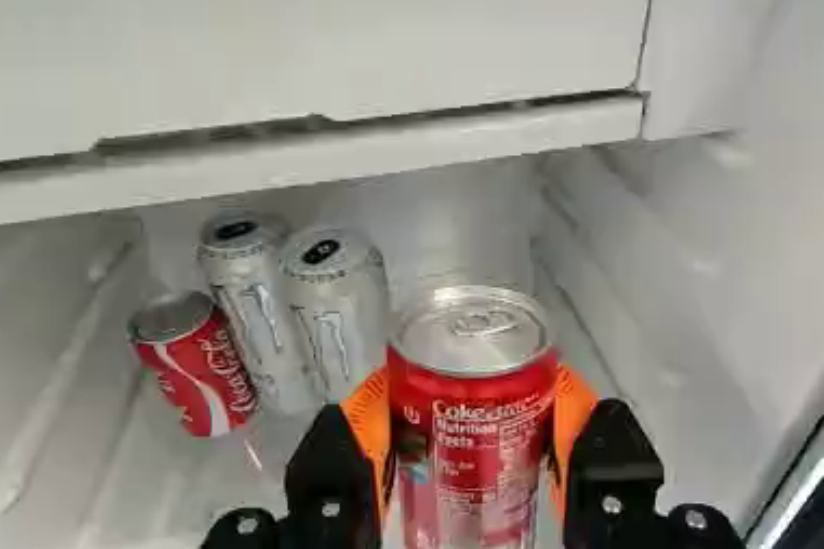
**How long is the small red can at column 180, row 336 in actual size (centimeters)?**
10.9

**Work out how far the small red can at column 180, row 336 is from the camera's viewpoint. (in centimeters)**
34.2

